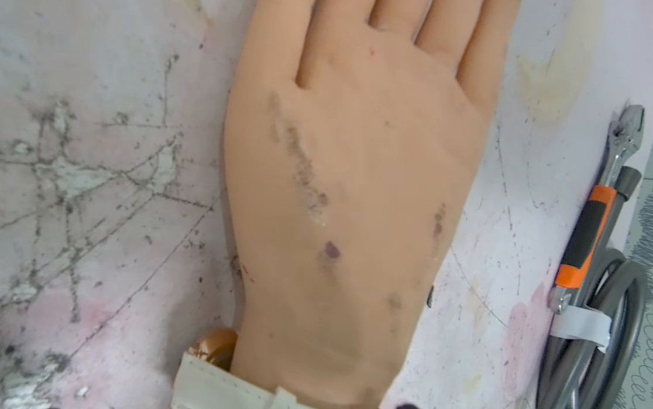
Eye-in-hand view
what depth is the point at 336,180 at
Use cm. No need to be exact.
12 cm
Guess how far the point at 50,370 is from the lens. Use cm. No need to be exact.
9 cm
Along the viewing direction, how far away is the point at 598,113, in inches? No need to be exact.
16 in
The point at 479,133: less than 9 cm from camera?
No
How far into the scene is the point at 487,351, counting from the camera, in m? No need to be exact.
0.32 m
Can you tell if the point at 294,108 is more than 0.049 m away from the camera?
Yes
